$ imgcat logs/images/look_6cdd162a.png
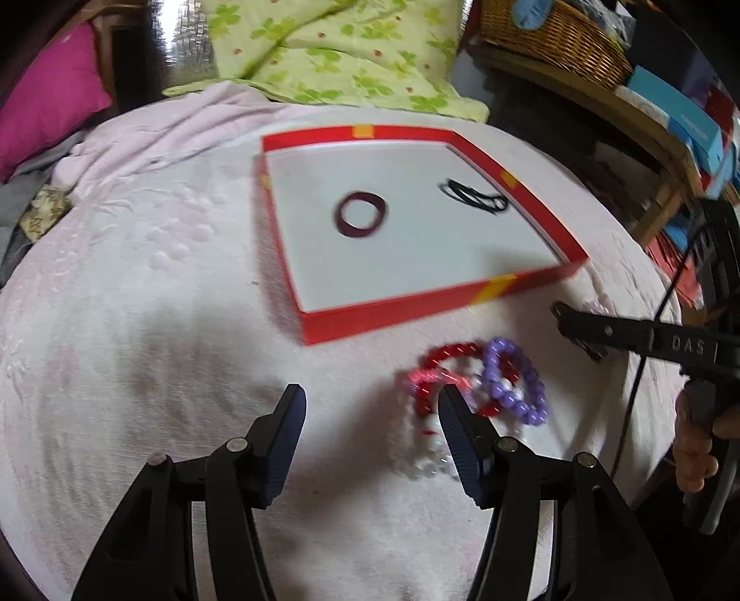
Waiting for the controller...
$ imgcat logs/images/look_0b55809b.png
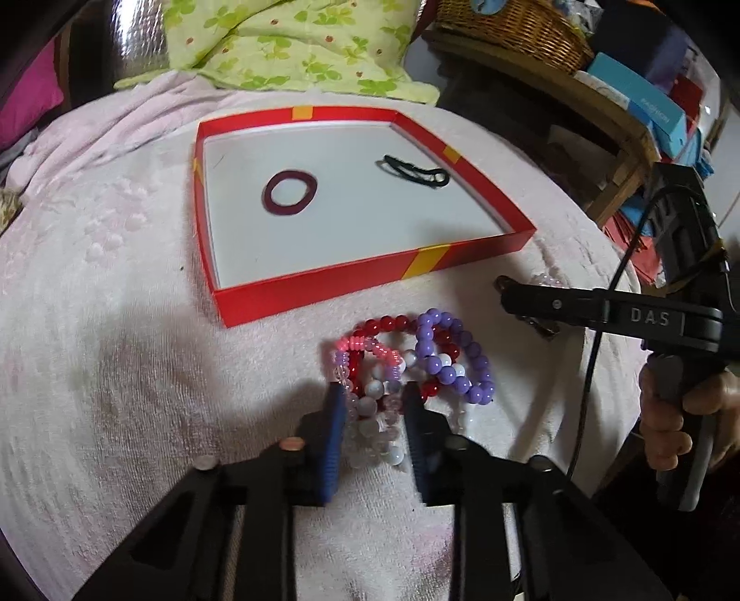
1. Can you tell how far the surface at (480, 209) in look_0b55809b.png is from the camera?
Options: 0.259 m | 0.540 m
0.259 m
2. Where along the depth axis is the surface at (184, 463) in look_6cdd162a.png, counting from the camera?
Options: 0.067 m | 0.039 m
0.067 m
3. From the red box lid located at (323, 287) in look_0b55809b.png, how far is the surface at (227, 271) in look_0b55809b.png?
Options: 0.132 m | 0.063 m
0.063 m
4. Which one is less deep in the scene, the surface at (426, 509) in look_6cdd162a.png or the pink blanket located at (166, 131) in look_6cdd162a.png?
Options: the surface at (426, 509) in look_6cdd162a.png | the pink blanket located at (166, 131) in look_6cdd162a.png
the surface at (426, 509) in look_6cdd162a.png
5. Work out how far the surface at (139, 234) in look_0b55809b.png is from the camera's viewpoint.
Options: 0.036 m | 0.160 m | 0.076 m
0.160 m
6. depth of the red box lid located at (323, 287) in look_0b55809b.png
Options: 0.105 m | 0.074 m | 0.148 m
0.148 m
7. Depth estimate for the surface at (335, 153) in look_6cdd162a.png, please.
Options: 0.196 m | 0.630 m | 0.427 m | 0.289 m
0.289 m
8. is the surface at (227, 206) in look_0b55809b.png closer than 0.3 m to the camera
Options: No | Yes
Yes
